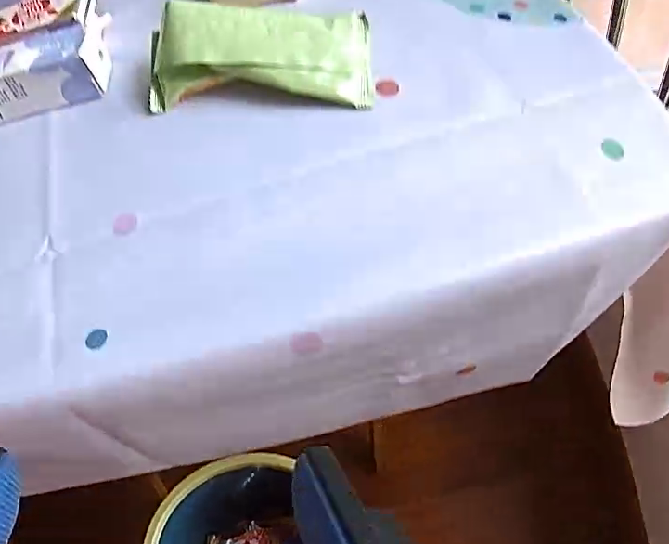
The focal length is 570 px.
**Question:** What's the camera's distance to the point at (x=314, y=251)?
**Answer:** 9.9 inches

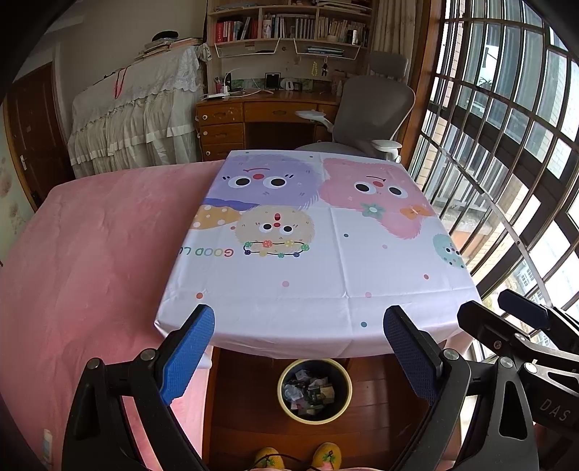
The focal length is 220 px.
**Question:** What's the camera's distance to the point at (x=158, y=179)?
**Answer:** 35.0 inches

